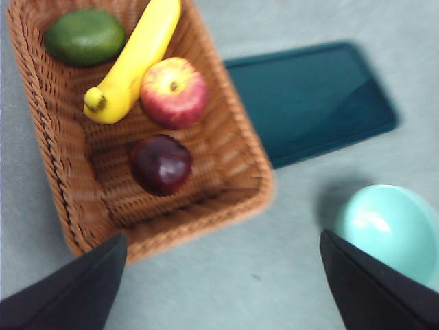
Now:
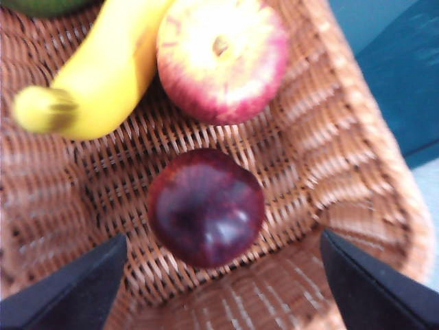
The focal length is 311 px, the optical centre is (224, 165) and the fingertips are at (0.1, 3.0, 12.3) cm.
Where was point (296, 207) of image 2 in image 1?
[212, 180]
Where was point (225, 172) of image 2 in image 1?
[173, 142]
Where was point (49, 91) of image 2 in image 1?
[100, 90]
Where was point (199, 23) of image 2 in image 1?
[165, 75]
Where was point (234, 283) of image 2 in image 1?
[175, 214]
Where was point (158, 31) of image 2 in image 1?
[143, 77]
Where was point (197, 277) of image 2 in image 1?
[154, 212]
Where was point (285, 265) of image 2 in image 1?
[205, 206]
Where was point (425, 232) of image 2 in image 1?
[268, 180]
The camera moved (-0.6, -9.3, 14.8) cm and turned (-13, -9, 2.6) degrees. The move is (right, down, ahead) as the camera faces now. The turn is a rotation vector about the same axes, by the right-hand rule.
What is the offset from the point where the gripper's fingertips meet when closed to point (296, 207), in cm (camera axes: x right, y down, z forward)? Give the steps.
Same point in image 1: (212, 180)
Lens distortion: small
With the camera's turn undone = (212, 180) rotated by (13, 9, -2.6) degrees = (260, 108)
Shift in y = 108 - 207 = -99 px
Pixels from centre = 108 - 165 = -57 px
Depth = (focal length · move down - pixels from centre · move ahead) / shift = (311 · (-9.3) - (-57) · 14.8) / (-99) = (-2892.3 - (-843.6)) / (-99) = -2048.7 / (-99) = 20.7 cm
Right of the camera = (x - centre x) · depth / focal length = (296 - 224) · 20.7 / 311 = 4.8 cm
Down from the camera = (y - centre y) · depth / focal length = (207 - 165) · 20.7 / 311 = 2.8 cm
From the fingertips = (right, down, depth) - fingertips = (4.8, 2.8, 20.7) - (0.1, 3.0, 12.3) = (4.7, -0.2, 8.4) cm
Is that point where the fingertips would close? no
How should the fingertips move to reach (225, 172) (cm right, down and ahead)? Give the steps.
Same point in image 1: (173, 142)
Lens distortion: small
With the camera's turn undone = (173, 142) rotated by (13, 9, -2.6) degrees = (219, 71)
Shift in y = 71 - 172 = -101 px
Pixels from centre = 71 - 165 = -94 px
Depth = (focal length · move down - pixels from centre · move ahead) / shift = (311 · (-9.3) - (-94) · 14.8) / (-101) = (-2892.3 - (-1391.2)) / (-101) = -1501.1 / (-101) = 14.9 cm
Right of the camera = (x - centre x) · depth / focal length = (225 - 224) · 14.9 / 311 = 0.0 cm
Down from the camera = (y - centre y) · depth / focal length = (172 - 165) · 14.9 / 311 = 0.3 cm
From the fingertips = (right, down, depth) - fingertips = (0.0, 0.3, 14.9) - (0.1, 3.0, 12.3) = (-0.1, -2.7, 2.6) cm
Is that point where the fingertips would close? no
